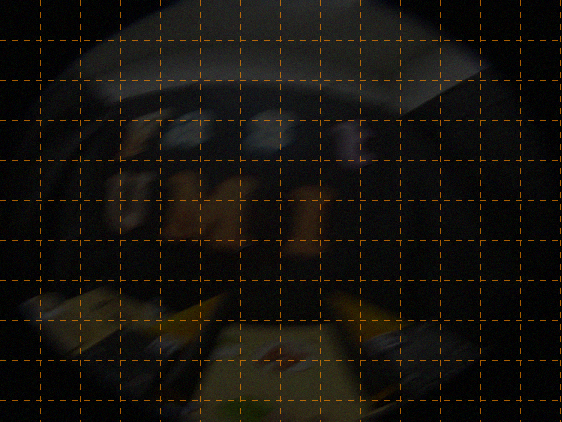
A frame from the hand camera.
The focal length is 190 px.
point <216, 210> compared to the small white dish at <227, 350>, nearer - the small white dish at <227, 350>
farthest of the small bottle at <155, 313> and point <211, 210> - point <211, 210>
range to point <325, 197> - 29.4 inches
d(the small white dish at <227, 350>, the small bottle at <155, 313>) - 10.5 inches
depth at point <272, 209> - 28.7 inches
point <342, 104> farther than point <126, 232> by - 5.9 inches
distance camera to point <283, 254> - 28.0 inches
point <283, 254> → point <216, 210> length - 12.7 inches
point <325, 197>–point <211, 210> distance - 17.8 inches
